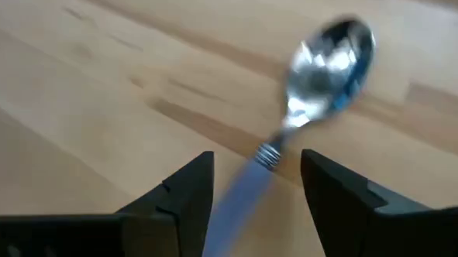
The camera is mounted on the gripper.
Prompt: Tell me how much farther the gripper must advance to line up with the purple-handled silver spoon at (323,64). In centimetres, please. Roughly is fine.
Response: 3 centimetres

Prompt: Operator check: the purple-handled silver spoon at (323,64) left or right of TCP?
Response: right

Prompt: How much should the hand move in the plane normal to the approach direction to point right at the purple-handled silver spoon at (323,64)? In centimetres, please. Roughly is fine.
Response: right: 3 centimetres; up: 4 centimetres

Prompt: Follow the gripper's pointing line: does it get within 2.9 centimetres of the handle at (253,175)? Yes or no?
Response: yes

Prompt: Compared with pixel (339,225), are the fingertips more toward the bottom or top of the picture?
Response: top

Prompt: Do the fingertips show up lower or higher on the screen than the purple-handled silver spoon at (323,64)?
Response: lower

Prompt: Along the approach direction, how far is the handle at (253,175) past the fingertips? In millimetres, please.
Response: 7 millimetres

